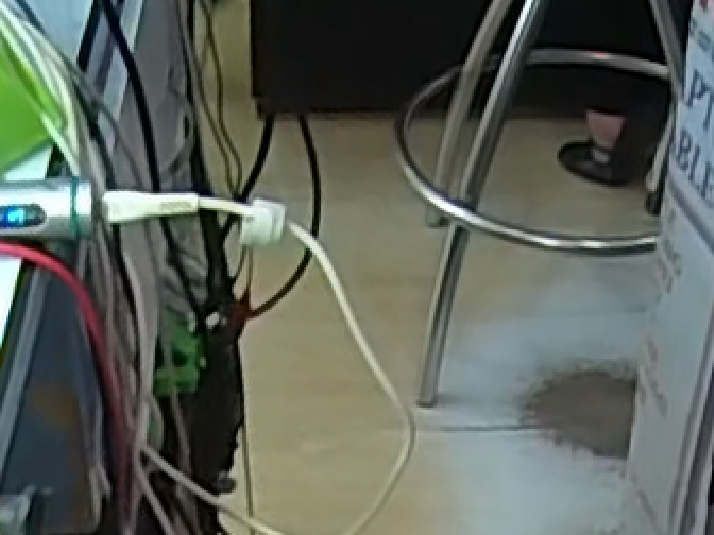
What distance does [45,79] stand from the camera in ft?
1.808

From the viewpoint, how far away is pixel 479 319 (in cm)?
165.0

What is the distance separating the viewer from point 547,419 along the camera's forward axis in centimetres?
149.5

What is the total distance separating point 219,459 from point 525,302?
0.704 m

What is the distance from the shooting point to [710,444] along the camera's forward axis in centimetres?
93.0

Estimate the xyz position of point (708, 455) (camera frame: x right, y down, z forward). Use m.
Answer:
(0.252, 0.134, 0.932)

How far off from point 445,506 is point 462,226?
298 millimetres

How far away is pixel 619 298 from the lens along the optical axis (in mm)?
1670

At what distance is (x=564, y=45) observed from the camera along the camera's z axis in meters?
1.679

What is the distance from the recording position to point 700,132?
910mm

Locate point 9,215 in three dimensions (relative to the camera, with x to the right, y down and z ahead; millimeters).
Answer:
(-126, -20, 490)

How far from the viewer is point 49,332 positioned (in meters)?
0.598

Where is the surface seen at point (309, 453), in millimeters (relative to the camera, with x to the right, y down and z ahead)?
(-49, 198, 1443)

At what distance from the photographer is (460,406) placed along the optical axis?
151.1 centimetres

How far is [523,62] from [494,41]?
0.086m

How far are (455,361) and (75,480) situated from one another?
0.960 meters
